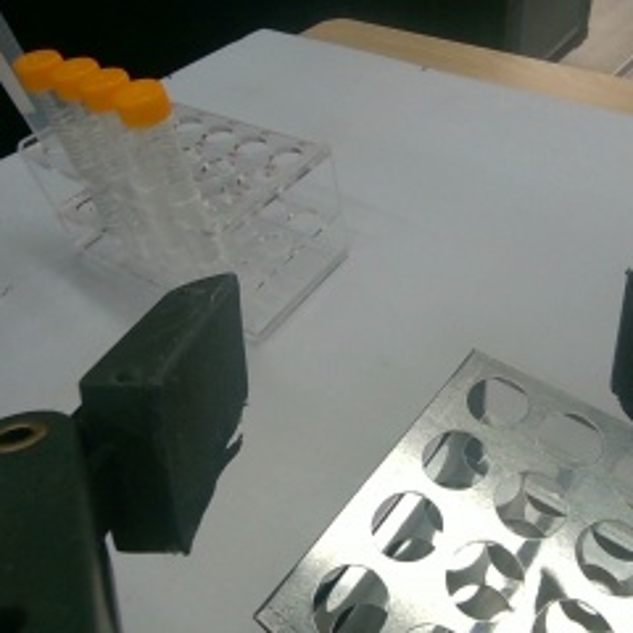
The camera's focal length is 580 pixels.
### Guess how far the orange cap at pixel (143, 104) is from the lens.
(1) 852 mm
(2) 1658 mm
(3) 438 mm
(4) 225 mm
4

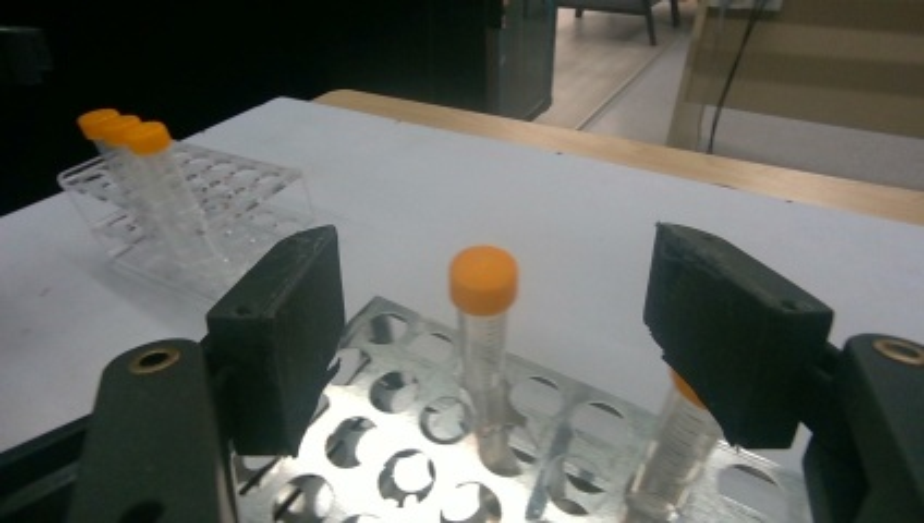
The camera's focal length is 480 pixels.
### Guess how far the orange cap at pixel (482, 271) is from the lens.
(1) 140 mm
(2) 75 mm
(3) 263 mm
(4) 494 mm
1

